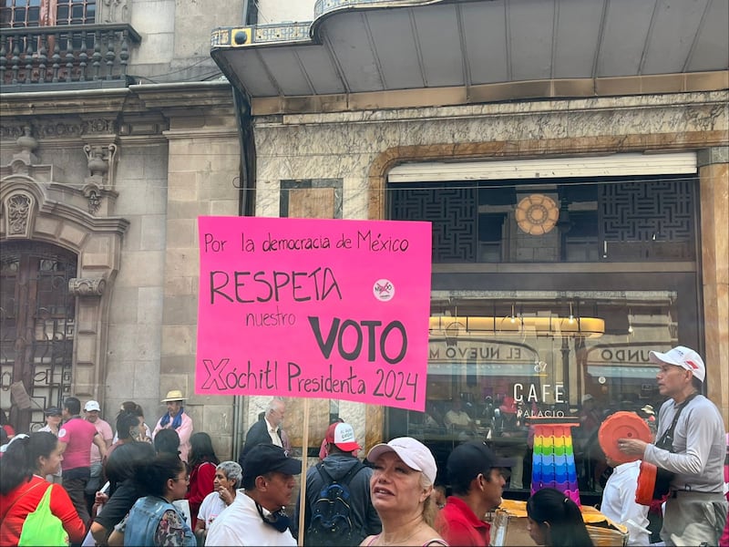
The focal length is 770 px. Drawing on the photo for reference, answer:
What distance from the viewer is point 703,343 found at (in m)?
8.30

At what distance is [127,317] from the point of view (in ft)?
31.8

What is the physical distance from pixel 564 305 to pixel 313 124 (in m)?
3.69

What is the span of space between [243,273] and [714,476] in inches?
126

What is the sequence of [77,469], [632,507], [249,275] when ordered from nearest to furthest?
[249,275], [632,507], [77,469]

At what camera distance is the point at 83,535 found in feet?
15.7

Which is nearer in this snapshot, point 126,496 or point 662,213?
point 126,496

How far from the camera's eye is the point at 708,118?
8438 mm

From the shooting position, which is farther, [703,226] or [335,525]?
[703,226]

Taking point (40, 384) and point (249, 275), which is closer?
point (249, 275)

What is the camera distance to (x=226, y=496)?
5598 mm

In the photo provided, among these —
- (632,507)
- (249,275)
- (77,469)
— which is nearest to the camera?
(249,275)

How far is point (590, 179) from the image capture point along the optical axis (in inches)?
352

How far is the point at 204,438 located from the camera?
8336 mm

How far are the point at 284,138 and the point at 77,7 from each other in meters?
3.81

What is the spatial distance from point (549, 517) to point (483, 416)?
17.2 ft

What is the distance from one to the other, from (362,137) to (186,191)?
233 cm

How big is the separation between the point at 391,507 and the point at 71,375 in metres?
7.59

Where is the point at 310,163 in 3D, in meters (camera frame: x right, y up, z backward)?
(-0.66, 1.33, -9.27)

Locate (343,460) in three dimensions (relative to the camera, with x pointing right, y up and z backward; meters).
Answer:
(-0.14, -1.29, -5.27)

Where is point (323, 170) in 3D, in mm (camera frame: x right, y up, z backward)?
(-499, 1235, -9234)

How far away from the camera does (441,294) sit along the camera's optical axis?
30.1 ft

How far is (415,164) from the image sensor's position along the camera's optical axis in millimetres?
9266
